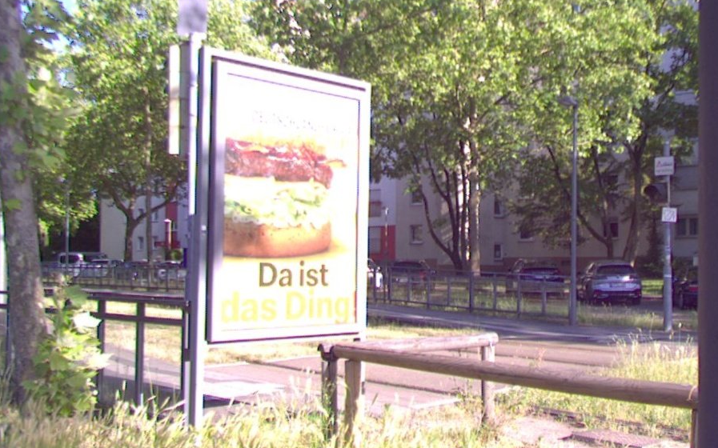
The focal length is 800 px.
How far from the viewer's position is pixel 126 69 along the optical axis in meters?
29.4

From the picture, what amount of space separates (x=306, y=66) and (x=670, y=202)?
42824 millimetres

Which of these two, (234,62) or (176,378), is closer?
(234,62)

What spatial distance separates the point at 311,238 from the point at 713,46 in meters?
4.24

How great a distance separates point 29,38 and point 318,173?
2128 millimetres

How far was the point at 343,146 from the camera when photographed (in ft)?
20.5

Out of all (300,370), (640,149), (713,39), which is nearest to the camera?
(713,39)

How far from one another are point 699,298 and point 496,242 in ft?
99.0

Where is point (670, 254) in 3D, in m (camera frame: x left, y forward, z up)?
(-18.16, 44.61, -1.74)

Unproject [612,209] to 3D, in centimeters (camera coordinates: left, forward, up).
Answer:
(-1449, 4408, 84)

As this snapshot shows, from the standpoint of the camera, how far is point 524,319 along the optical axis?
56.3 ft

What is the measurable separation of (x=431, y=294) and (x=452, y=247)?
3171cm

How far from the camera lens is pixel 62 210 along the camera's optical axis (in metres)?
81.6

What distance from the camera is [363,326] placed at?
6.28 m

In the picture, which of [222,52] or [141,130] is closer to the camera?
[222,52]

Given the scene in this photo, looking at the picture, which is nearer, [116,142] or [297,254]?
[297,254]

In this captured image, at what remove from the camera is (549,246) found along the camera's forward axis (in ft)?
151

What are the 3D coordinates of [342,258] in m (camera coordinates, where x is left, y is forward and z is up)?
(0.11, 6.18, -0.26)

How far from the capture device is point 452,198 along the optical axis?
2003 inches

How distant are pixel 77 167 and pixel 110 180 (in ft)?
32.4

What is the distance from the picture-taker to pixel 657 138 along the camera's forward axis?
128ft

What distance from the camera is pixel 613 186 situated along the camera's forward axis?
4358 cm

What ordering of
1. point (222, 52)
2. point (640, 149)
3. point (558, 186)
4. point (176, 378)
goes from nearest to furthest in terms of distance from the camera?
point (222, 52), point (176, 378), point (640, 149), point (558, 186)
